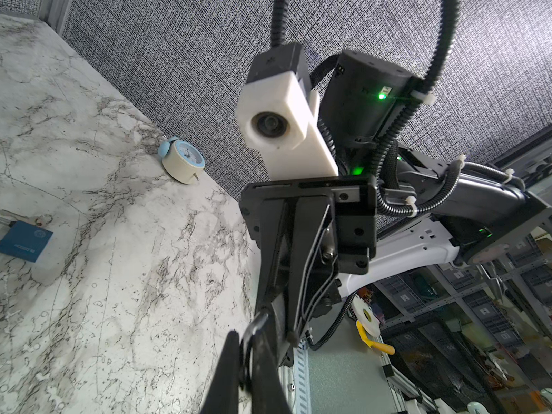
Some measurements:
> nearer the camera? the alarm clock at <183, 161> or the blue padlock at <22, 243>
The blue padlock
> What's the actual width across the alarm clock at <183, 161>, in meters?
0.093m
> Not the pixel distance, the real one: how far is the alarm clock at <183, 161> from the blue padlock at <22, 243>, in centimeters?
29.4cm
